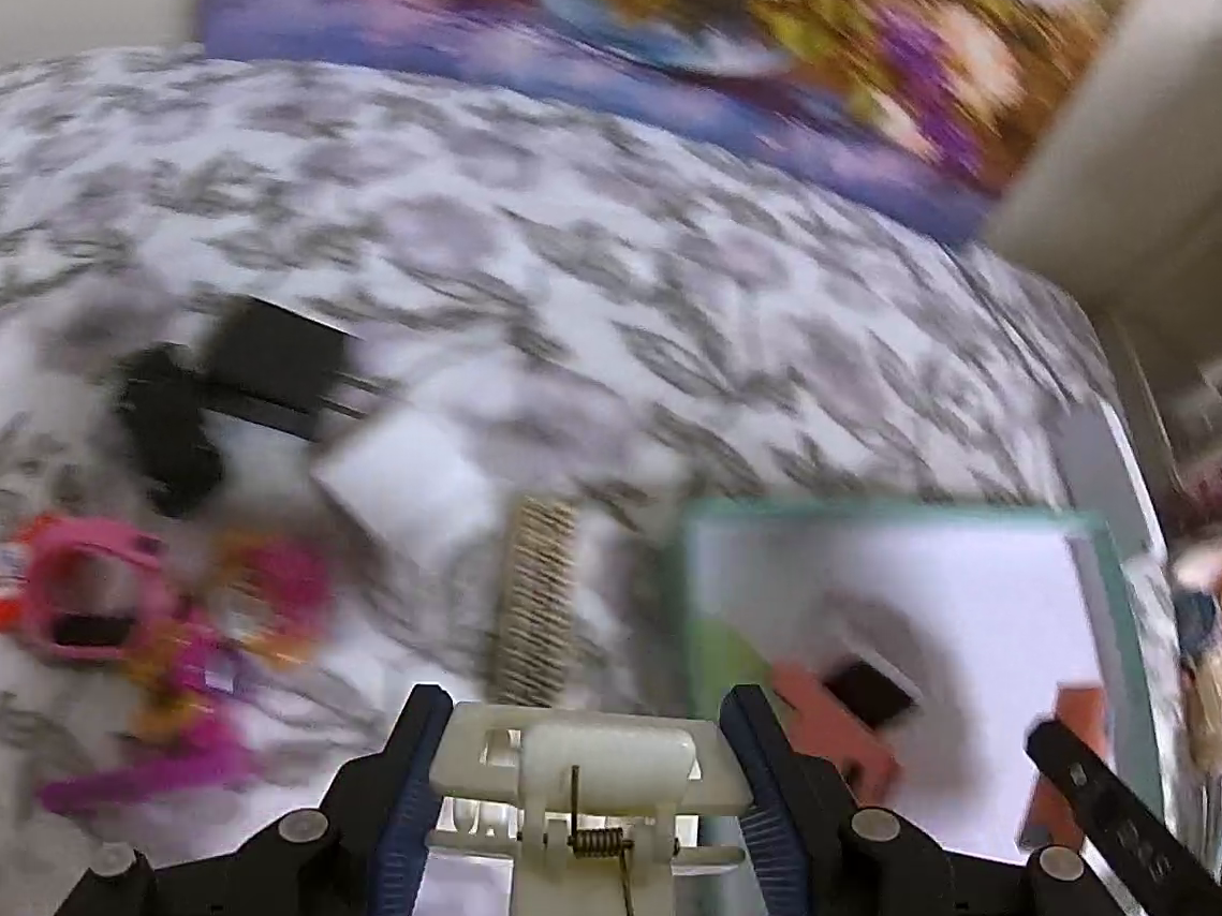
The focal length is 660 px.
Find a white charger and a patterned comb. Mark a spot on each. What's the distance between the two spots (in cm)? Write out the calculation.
White charger: pixel (411, 475), depth ~ 21.7 cm
Patterned comb: pixel (535, 605), depth ~ 23.0 cm
Gap in the image plane ~ 6.1 cm
Depth gap = 23.0 - 21.7 = 1.3 cm
Straight-line distance = sqrt(gap in the image plane**2 + depth gap**2) = sqrt(6.1**2 + 1.3**2) = 6.2 cm
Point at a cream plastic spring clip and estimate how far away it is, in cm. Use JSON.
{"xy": [588, 825], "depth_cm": 8.5}
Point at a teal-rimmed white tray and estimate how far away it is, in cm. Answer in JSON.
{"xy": [1108, 590], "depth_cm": 30.1}
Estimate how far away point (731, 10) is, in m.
0.298
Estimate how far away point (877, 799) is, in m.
0.213
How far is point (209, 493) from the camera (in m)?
0.201
